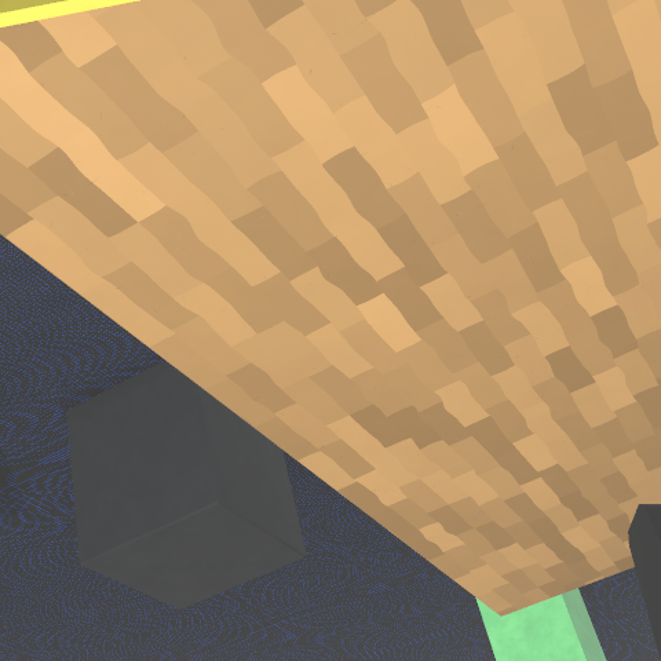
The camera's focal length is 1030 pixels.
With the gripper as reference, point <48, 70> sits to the left.
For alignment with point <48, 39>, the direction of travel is left.
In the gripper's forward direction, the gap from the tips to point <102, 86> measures 40.8 cm.
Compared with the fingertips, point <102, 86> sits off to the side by 7.4 cm left.
